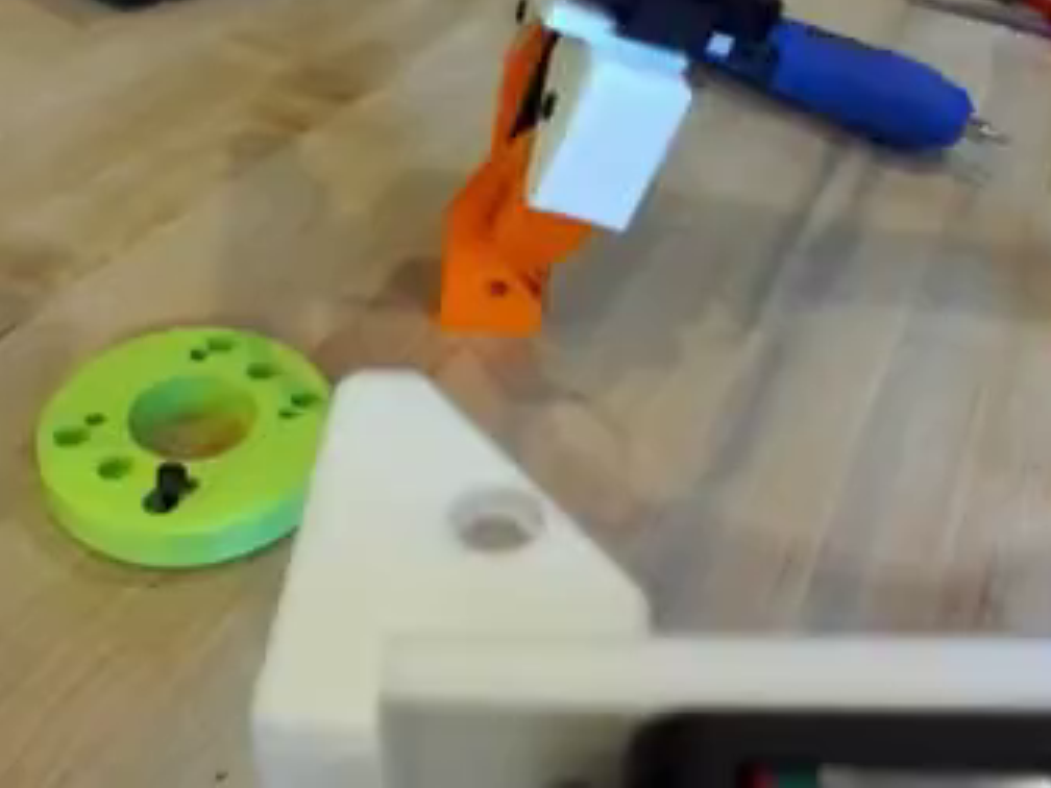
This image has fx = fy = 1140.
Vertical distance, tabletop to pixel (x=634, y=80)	0.133 metres
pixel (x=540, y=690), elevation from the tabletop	0.223 metres
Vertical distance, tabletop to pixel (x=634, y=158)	0.108 metres
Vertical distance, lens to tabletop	0.285 metres
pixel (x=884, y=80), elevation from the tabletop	0.038 metres
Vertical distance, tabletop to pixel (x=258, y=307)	0.000 metres
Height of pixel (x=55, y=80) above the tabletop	0.000 metres
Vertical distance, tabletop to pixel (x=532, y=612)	0.221 metres
